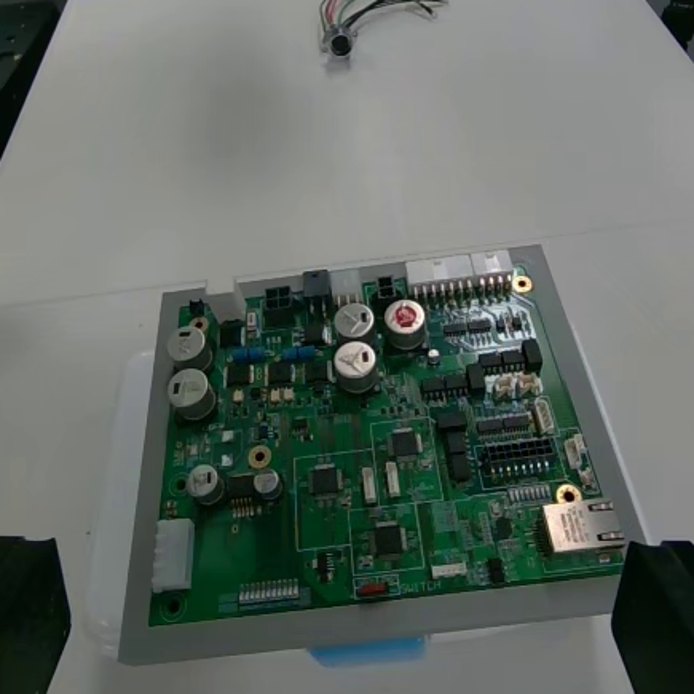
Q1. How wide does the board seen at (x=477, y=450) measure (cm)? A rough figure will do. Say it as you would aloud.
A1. seventeen centimetres

